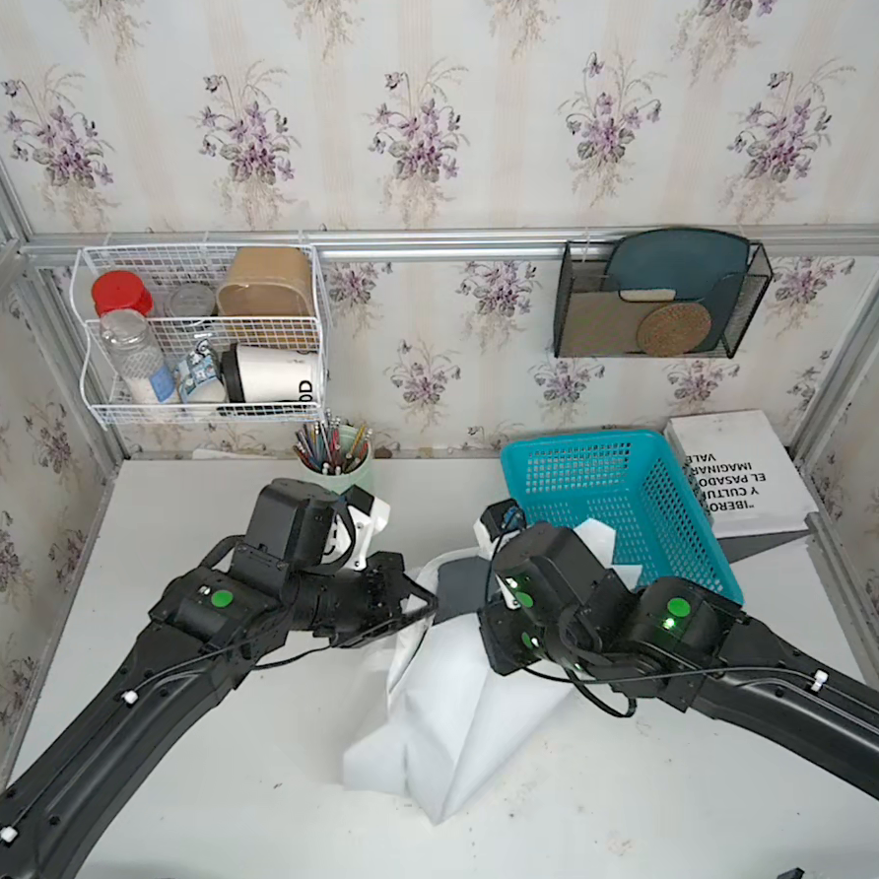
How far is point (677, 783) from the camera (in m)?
0.868
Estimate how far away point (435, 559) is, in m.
0.742
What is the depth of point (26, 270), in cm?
96.1
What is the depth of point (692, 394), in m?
1.201
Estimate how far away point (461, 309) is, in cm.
108.0
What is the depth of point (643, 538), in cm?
110.8
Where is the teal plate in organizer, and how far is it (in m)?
(685, 266), 0.945 m
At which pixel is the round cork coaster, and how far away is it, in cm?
(664, 329), 99.3 cm
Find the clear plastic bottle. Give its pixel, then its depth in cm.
(134, 360), 93.3 cm
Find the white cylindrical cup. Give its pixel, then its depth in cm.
(248, 374), 93.8 cm
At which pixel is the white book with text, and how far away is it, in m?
(747, 479), 1.087 m
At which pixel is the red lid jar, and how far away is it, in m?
(114, 290), 0.940 m
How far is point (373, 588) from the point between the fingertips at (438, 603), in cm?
10.1
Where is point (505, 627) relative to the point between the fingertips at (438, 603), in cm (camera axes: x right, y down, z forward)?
5.9, 1.1, -8.9
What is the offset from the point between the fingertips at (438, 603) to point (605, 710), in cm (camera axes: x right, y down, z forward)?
13.7, 7.2, -13.5
